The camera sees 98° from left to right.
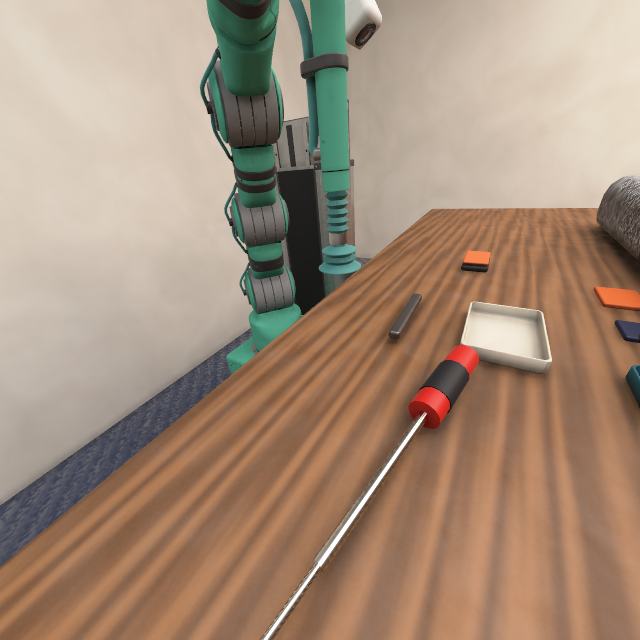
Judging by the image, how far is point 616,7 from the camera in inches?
61.46

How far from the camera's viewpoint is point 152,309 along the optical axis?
4.347 feet

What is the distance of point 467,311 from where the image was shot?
0.49 metres

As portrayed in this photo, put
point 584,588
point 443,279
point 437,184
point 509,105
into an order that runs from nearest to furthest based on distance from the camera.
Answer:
point 584,588, point 443,279, point 509,105, point 437,184

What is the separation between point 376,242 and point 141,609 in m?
3.02

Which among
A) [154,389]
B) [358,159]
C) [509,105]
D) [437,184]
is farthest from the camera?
[358,159]

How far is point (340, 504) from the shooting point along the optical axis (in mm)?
231

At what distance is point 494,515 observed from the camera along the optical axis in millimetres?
215

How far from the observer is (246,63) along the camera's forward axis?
1.079ft

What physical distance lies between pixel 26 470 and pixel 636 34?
12.147 ft

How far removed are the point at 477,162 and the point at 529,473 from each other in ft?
8.64

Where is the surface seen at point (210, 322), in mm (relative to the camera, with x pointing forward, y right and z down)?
(1634, -654, 15)

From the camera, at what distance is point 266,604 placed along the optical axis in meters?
0.18

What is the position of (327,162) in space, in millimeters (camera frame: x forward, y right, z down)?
(171, 5, -99)

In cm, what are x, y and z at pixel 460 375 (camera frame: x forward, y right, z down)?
(30.5, 15.7, 6.2)

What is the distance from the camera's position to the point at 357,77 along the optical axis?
233.3 centimetres

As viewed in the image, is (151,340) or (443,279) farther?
(151,340)

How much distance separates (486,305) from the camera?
0.46m

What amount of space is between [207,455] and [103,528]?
0.09 metres

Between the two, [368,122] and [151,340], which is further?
[368,122]

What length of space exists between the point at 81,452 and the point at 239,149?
1.40 m

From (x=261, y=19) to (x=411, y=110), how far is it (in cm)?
255.0
